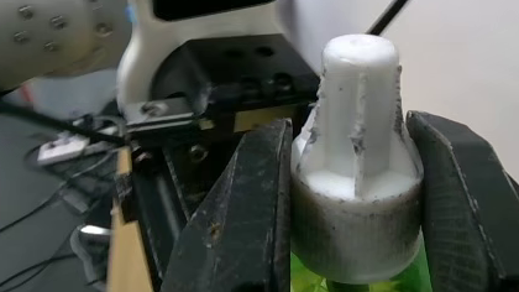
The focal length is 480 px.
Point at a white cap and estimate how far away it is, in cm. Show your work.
Location: (357, 168)
Opposite edges: (357, 35), (357, 282)
Span in the image = 282 - 35 = 247 px
Physical span ≈ 4.5 cm
Distance = focal length * physical span / span in the image = 480 * 4.5 / 247 = 8.7 cm
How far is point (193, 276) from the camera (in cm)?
6.1
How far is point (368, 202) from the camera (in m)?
0.081
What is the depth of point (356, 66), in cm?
8.0
